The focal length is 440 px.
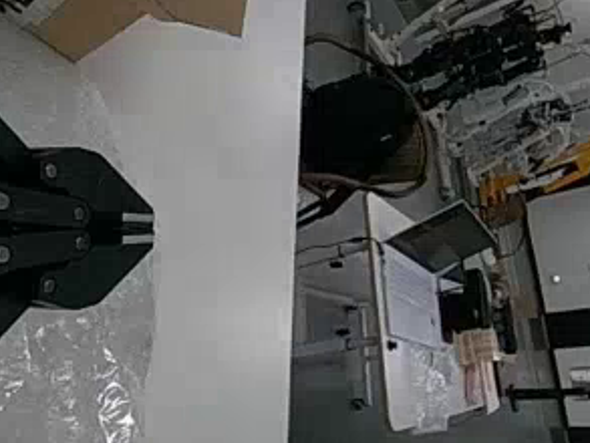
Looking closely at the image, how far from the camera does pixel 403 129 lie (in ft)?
4.49

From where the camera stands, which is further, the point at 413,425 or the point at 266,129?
the point at 413,425

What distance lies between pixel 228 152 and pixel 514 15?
284.3 cm

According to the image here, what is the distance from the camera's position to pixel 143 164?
1.453ft

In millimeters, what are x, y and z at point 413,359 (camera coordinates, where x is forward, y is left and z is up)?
(1121, -312, -362)

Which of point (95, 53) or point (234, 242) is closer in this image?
point (95, 53)

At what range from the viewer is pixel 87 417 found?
0.34 meters

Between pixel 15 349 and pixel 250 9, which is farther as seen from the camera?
pixel 250 9

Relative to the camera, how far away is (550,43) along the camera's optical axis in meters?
2.68

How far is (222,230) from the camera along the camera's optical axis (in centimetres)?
51.0

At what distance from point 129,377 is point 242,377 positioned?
14.0cm

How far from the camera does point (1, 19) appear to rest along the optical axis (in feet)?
1.19

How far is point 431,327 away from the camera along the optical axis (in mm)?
1289

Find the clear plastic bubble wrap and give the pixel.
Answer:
[75,377]

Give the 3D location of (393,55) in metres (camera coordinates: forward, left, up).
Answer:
(3.551, -0.815, 1.368)

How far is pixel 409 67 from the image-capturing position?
299.2 centimetres

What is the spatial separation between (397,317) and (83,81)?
2.979 feet

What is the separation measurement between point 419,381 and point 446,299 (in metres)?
0.38
